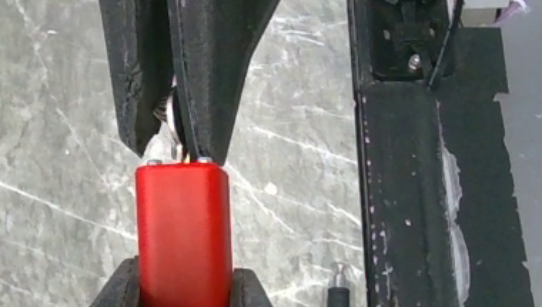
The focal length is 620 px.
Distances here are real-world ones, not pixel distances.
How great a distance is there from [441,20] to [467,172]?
0.140m

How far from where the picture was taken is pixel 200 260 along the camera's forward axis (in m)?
0.117

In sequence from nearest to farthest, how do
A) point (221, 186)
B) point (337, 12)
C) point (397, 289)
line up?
point (221, 186) → point (397, 289) → point (337, 12)

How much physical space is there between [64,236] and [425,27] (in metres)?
0.358

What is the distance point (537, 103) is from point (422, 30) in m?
0.113

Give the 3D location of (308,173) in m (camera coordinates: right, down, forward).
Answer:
(0.030, 0.018, 0.520)

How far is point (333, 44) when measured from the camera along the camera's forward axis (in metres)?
0.570

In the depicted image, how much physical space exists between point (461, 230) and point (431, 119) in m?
0.100

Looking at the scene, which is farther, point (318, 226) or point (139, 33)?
point (318, 226)

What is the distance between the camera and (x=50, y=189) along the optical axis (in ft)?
1.699

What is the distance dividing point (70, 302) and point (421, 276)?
0.912 ft

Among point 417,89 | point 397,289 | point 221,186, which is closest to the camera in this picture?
point 221,186

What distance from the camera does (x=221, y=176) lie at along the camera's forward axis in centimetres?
12.3

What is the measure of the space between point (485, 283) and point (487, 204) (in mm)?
64

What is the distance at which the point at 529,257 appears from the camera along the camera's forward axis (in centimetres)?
48.3

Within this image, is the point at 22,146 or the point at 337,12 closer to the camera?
the point at 22,146

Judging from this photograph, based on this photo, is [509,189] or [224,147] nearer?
[224,147]

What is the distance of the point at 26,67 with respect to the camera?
56.9 cm

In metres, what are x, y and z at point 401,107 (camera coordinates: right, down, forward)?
(0.110, -0.038, 0.540)

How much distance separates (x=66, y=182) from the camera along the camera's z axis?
52.0 cm

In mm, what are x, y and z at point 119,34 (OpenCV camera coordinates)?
(-32, -25, 129)

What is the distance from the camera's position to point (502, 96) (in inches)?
21.30

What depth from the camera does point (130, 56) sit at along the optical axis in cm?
13.0
